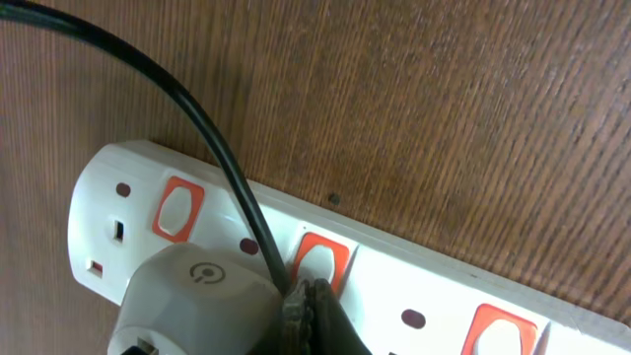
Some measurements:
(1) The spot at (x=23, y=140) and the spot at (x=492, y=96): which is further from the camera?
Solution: the spot at (x=23, y=140)
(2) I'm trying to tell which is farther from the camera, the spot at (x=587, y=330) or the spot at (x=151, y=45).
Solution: the spot at (x=151, y=45)
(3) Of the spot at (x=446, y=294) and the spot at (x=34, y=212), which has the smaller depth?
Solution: the spot at (x=446, y=294)
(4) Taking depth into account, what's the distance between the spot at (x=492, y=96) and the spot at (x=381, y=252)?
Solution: 59 mm
